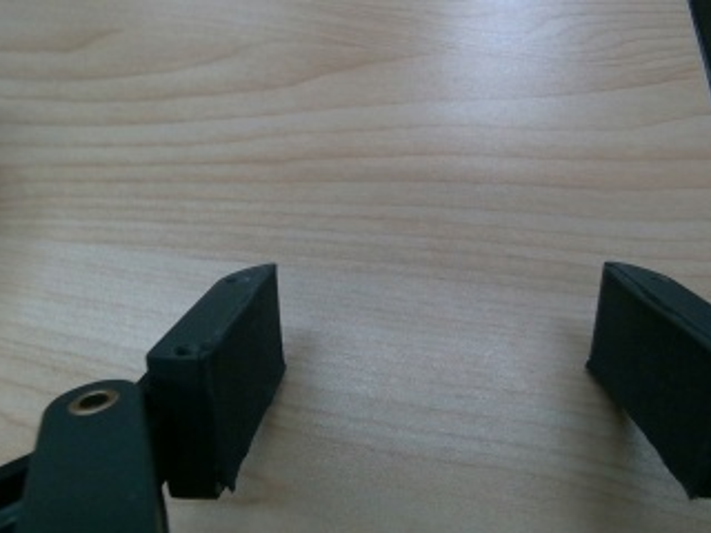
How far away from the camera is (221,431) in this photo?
0.222ft

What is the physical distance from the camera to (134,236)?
0.130m

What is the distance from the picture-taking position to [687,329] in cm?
6.3

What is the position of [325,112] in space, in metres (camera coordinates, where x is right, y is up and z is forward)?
(-0.009, 0.047, 0.147)

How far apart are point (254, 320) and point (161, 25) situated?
0.474 feet

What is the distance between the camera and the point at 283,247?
4.88 inches

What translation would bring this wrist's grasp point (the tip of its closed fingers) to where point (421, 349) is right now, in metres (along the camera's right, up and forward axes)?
(-0.004, -0.012, -0.004)

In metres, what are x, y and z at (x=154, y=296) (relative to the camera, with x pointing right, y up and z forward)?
(-0.048, -0.007, 0.120)

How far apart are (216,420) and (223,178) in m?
0.086

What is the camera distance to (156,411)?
0.067 metres

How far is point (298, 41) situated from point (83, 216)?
0.088 metres

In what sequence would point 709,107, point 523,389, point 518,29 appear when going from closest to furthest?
point 523,389 → point 709,107 → point 518,29

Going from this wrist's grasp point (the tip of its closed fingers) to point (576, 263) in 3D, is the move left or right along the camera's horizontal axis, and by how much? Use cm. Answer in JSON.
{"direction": "right", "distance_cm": 3.5}

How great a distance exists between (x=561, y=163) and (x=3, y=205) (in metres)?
0.153

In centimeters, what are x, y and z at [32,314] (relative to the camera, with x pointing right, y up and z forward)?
(-7.6, -1.1, 12.1)

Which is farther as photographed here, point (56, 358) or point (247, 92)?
point (247, 92)

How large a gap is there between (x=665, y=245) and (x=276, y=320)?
3.76 inches

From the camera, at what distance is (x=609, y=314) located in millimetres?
81

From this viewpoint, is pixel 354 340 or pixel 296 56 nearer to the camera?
pixel 354 340

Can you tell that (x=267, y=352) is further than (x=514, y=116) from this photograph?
No

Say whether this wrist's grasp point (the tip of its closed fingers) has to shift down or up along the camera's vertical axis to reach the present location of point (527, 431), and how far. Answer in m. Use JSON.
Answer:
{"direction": "down", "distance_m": 0.027}

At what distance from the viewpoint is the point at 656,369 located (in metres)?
0.069

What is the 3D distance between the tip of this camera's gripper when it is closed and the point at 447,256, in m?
0.012

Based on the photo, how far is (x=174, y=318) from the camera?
117mm

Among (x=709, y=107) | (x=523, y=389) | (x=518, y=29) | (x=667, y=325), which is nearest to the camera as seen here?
(x=667, y=325)

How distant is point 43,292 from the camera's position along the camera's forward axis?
0.124m
